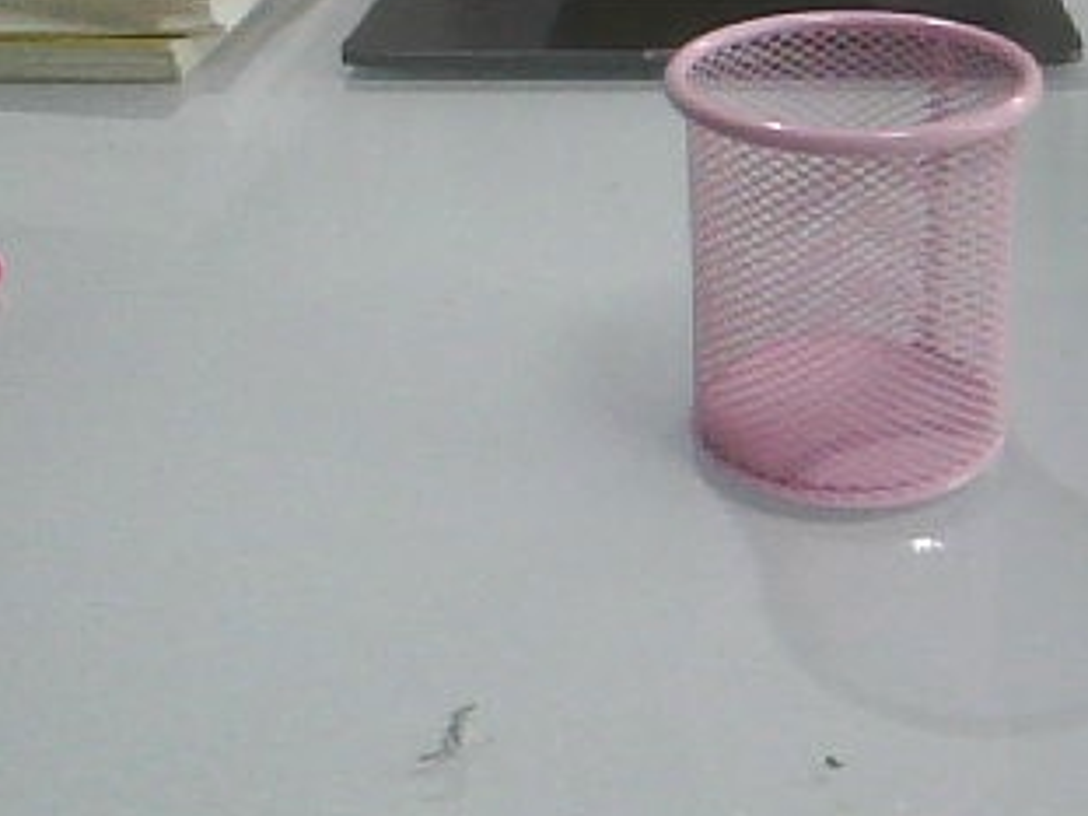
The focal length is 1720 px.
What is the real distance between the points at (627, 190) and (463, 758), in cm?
28.1
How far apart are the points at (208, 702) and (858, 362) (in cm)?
15.7
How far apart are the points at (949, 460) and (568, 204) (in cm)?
21.2
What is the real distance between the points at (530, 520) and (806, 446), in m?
0.069
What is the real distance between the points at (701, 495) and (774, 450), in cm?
2.3
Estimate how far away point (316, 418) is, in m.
0.454
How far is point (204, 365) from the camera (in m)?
0.479
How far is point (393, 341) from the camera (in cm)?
49.3
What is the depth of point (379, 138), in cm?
63.6
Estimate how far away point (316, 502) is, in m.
0.419
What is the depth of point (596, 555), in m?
0.400
